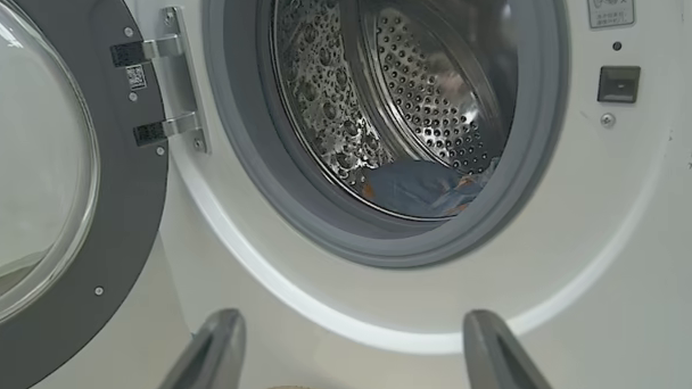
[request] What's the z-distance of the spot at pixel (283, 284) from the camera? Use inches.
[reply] 21.5 in
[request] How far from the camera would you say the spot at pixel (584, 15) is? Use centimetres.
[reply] 35.0 cm
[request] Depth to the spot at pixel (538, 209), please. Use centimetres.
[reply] 39.6 cm
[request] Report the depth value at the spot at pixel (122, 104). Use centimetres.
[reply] 48.7 cm
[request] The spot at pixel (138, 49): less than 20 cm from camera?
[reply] no
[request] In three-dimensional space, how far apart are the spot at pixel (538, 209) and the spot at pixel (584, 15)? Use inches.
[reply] 4.7 in
